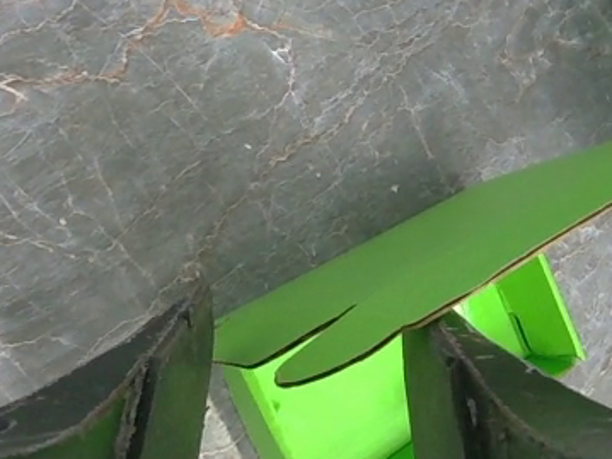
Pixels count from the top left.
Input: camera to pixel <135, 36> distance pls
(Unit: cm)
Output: About 22.8 cm.
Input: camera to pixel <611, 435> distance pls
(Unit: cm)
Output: About 6.9 cm.
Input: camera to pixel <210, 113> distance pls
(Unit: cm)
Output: About 23.6 cm.
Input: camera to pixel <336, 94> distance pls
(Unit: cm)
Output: About 25.9 cm.
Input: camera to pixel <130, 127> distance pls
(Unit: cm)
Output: About 22.4 cm.
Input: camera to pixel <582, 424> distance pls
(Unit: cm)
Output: About 7.6 cm.
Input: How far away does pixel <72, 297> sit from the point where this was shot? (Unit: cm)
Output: About 21.1 cm.
